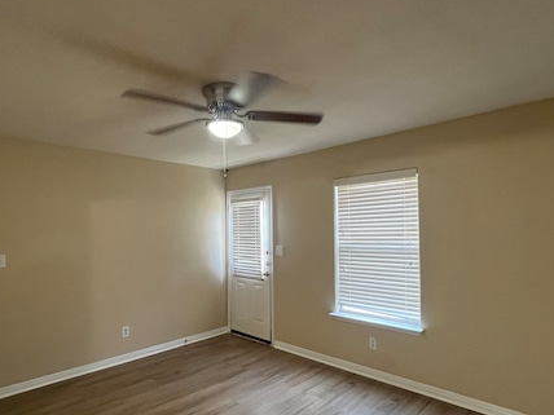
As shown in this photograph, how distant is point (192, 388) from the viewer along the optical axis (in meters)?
3.14

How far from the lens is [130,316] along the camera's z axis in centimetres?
393

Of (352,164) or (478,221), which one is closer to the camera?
(478,221)

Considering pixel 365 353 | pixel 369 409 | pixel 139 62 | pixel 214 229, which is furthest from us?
pixel 214 229

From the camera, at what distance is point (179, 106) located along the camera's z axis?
8.25ft

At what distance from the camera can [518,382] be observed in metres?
2.64

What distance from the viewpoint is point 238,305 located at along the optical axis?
16.1 feet

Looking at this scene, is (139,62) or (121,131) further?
(121,131)

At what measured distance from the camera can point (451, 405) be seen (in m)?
2.90

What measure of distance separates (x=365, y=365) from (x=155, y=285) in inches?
110

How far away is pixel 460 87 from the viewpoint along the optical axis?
7.99 feet

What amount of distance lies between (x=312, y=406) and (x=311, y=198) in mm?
2293

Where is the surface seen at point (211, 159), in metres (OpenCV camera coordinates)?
(-0.91, -0.64, 4.46)

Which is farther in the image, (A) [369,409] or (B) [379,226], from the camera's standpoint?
(B) [379,226]

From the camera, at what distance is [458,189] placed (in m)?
3.04

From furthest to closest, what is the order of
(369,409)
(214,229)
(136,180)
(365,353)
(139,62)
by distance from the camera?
(214,229)
(136,180)
(365,353)
(369,409)
(139,62)

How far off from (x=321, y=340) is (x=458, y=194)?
2.22 meters

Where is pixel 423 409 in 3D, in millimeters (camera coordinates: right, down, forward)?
(1289, 1794, 2827)

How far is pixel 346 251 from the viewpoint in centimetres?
379

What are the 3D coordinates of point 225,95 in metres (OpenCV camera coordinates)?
(-0.36, -0.76, 2.27)

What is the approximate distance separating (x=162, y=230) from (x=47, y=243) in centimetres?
136

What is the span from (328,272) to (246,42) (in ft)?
9.27

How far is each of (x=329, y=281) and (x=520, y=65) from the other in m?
2.64
